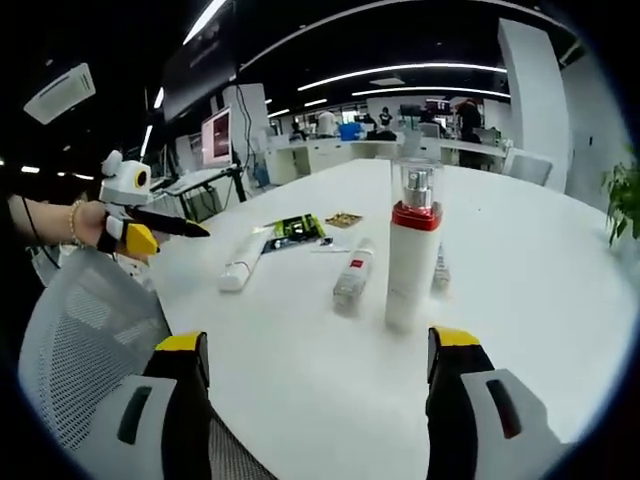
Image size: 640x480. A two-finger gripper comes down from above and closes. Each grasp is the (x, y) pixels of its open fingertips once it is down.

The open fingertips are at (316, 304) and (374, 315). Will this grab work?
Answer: No

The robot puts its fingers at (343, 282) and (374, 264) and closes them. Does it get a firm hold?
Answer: No

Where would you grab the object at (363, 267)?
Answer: [[337, 268], [385, 274]]

